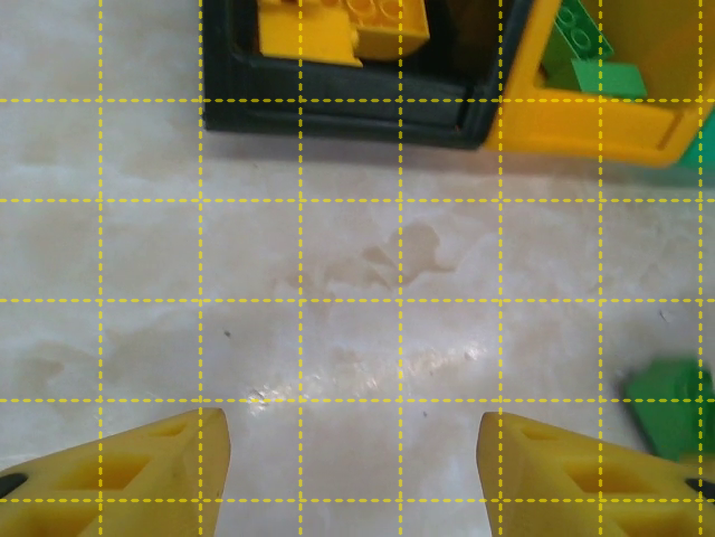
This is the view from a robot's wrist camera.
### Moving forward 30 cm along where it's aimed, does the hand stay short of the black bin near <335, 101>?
no

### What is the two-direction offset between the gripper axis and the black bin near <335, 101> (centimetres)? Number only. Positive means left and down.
+0.7, -5.7

